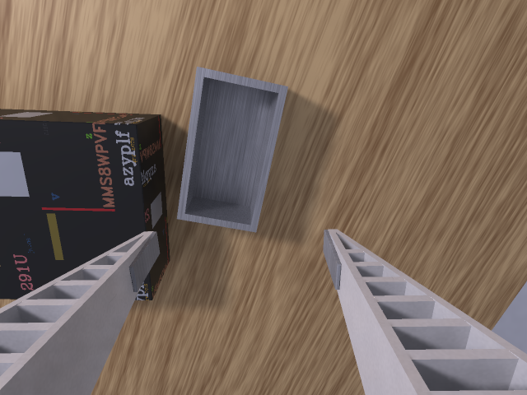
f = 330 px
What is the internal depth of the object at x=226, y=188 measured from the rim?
About 49 mm
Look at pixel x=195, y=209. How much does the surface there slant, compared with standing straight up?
About 0°
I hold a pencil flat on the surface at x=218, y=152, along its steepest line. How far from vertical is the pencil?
About 90°
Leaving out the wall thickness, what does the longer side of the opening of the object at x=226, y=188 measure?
About 124 mm
